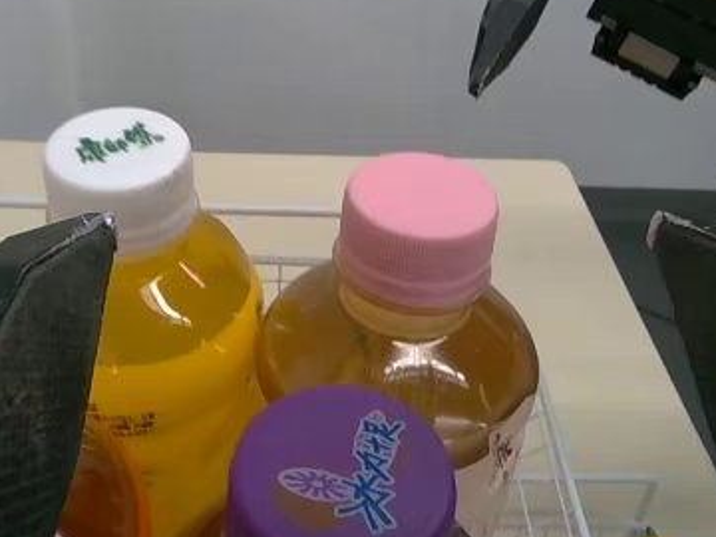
Query: If the purple cap at (x=341, y=480) is tapped gently on its left side as the camera sees it, so it shifts a bit, are the yellow-capped bottle at (x=172, y=388) and the purple cap at (x=341, y=480) further apart or closer together afterwards?
Result: further apart
Query: Suppose the image is rotated so its right edge becomes the top edge. Would the yellow-capped bottle at (x=172, y=388) be below or above the purple cap at (x=341, y=480)?
Result: below
Query: To get the yellow-capped bottle at (x=172, y=388) sharp after focusing on the purple cap at (x=341, y=480), would the focus have to move farther out?
Result: yes
Query: With fake shallow focus locked on the nearest part of the scene, which of the purple cap at (x=341, y=480) or the pink cap at (x=420, y=211) would look crisper?
Result: the purple cap
